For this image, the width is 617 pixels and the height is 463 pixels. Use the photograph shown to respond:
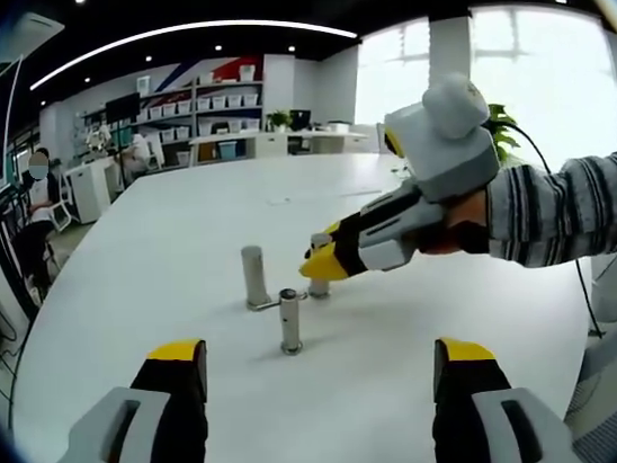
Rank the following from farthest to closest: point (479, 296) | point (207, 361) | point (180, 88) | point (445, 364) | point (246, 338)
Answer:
point (180, 88), point (479, 296), point (246, 338), point (207, 361), point (445, 364)

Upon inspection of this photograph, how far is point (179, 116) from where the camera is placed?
13.260 ft

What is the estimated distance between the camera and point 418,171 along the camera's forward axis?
0.428 ft

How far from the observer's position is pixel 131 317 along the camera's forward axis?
19.4 centimetres

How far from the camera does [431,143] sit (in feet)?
0.403

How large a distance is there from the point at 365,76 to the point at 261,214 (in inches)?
169.71

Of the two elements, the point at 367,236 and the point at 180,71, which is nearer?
the point at 367,236

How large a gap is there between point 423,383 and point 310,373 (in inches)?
3.69

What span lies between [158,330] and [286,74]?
5.721 meters

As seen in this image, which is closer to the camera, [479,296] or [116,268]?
[479,296]

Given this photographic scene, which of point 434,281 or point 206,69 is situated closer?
point 434,281

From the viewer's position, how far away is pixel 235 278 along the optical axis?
26.9cm

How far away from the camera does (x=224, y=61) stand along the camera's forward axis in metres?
4.098

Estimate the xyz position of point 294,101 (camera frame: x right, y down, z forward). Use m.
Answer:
(-0.338, -3.004, 4.942)

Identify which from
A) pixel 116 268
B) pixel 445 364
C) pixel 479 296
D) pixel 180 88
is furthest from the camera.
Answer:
pixel 180 88

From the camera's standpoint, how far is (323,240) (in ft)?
0.708

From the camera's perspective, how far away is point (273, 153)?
274.9 centimetres

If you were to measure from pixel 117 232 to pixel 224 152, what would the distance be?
428.7 centimetres

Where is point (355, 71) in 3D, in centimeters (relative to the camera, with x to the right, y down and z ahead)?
(87.2, -307.7, 376.3)

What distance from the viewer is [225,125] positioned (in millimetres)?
4443

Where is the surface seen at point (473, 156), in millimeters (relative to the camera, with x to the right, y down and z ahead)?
(99, -46, 113)

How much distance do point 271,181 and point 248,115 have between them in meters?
4.676

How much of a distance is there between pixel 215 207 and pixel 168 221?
10.6cm
